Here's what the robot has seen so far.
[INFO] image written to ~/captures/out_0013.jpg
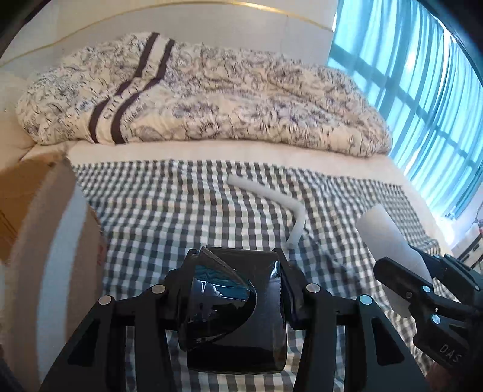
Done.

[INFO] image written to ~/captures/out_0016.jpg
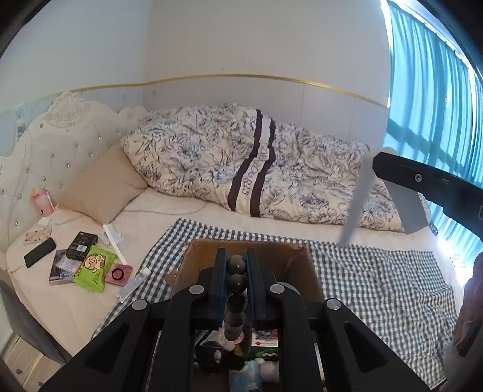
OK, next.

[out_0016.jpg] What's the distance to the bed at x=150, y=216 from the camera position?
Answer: 63.7 centimeters
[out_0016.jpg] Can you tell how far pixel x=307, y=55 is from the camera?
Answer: 91.5 centimeters
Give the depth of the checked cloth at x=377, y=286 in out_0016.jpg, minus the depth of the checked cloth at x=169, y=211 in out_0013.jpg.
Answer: 11.2 centimeters
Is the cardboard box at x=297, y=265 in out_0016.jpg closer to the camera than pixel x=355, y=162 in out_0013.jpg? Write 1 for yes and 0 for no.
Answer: 1
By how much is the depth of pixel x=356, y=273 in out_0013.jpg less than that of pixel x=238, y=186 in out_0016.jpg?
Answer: 47.9 centimeters
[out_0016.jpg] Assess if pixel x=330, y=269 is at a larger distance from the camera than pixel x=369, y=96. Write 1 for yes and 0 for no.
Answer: 0
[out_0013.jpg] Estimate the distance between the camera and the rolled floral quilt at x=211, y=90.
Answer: 52.3 centimeters
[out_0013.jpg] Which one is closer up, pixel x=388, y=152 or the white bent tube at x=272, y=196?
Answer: the white bent tube at x=272, y=196
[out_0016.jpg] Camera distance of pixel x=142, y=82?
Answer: 123.2 centimeters
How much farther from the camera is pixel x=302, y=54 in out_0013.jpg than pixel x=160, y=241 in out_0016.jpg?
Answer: 32.2 centimeters
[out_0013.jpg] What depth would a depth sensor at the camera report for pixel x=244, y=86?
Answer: 57.6 centimeters
